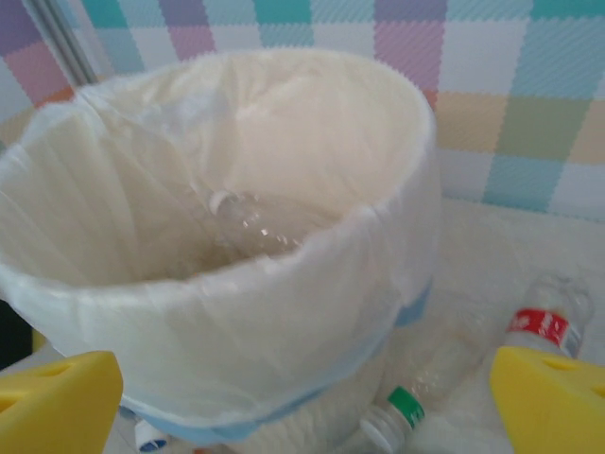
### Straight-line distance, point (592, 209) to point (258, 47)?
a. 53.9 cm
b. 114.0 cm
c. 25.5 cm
a

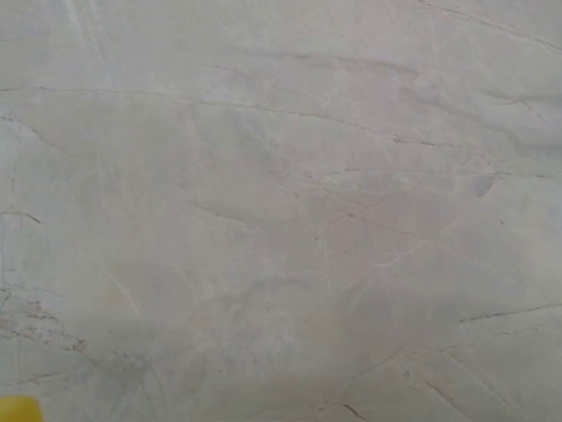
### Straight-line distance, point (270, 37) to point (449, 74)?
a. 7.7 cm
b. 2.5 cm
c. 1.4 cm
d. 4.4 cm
a

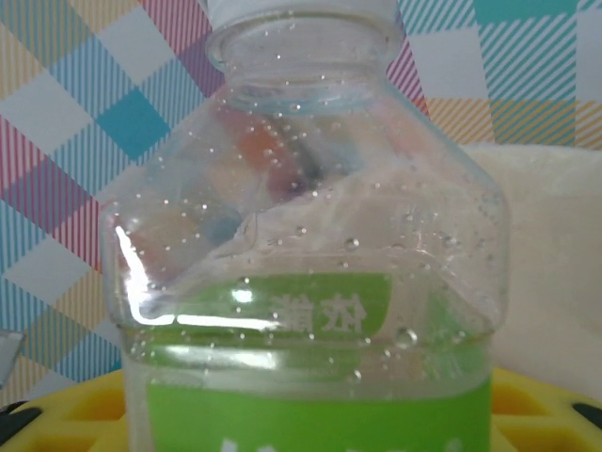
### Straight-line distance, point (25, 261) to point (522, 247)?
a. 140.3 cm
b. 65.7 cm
b

